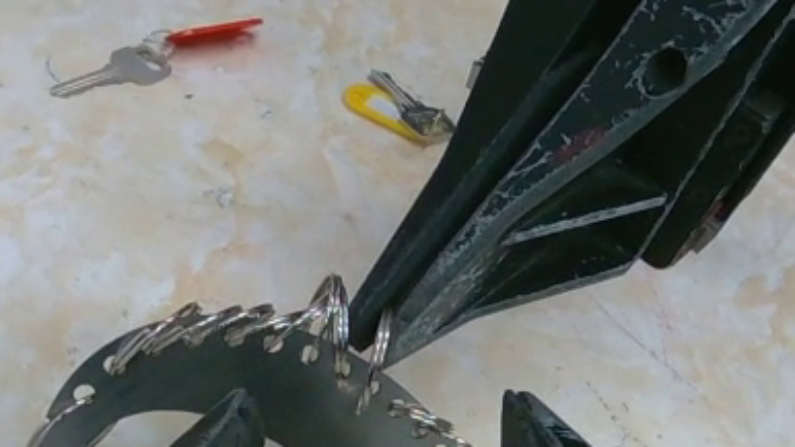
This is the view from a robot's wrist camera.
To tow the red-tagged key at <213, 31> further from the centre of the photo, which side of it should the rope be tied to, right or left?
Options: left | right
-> left
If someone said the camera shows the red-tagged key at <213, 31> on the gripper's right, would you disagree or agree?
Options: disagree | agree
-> disagree
